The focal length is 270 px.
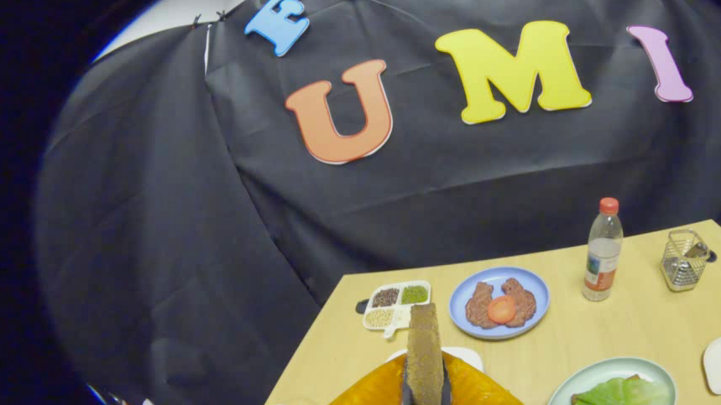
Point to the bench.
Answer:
[624,323]

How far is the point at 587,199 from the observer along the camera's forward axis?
0.563m

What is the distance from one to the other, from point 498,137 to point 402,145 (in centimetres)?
26.5

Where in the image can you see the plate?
[655,371]

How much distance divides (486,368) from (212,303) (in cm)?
77.3

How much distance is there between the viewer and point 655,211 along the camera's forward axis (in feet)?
1.475

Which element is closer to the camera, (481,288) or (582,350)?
(582,350)

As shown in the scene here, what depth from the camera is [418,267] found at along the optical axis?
858 mm

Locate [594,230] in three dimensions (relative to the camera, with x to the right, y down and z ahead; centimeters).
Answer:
(37.9, 4.1, 31.9)

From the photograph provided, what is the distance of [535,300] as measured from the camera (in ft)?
1.361

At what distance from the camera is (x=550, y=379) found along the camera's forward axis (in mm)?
248

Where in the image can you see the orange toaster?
[474, 402]

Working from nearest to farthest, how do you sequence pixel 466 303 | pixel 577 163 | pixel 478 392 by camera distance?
1. pixel 478 392
2. pixel 466 303
3. pixel 577 163

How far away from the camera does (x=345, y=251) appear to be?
926mm

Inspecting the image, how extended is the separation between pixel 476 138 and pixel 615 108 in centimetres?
42.6

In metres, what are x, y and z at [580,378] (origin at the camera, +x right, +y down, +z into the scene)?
(0.298, 0.291, 0.204)

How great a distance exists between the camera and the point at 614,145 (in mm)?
470

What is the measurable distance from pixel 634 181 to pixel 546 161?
303 mm

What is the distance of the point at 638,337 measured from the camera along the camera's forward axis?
20.3cm

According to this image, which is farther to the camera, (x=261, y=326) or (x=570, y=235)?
(x=261, y=326)
